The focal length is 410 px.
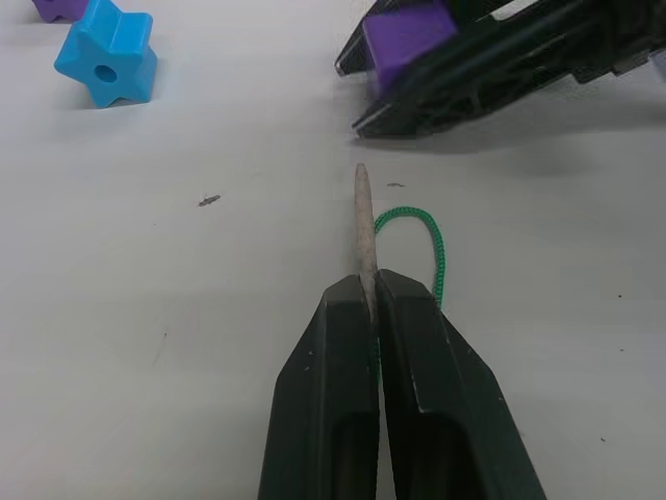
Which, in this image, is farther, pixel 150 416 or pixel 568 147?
pixel 568 147

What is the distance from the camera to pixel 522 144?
0.456 feet

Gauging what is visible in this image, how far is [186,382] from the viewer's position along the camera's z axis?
0.339ft

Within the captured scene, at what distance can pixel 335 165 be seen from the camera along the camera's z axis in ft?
0.459

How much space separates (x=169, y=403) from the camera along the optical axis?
101mm

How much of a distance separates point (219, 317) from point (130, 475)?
0.136 feet

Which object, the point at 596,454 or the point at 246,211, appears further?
the point at 246,211

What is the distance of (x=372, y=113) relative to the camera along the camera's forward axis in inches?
5.42

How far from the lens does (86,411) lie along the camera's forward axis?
10.1cm

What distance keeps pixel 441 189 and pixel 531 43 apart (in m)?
0.047

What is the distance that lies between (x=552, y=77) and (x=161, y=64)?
0.157 meters

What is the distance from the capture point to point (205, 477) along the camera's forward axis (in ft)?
0.300

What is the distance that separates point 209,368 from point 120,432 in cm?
2.5

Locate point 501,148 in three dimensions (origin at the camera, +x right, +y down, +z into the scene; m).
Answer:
(0.057, -0.034, 0.139)

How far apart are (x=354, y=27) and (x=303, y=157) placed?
0.271 feet

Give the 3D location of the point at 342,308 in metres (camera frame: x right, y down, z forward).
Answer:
(0.002, 0.011, 0.078)

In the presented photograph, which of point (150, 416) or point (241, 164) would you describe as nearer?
point (150, 416)

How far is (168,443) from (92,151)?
113 mm

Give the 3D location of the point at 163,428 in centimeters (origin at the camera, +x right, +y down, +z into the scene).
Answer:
(-4.1, 4.4, 9.8)

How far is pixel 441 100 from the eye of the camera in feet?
0.421

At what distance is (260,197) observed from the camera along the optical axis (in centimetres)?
13.4

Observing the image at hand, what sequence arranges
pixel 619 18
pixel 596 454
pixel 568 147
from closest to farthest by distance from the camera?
pixel 596 454
pixel 619 18
pixel 568 147

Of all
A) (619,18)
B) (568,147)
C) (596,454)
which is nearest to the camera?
(596,454)
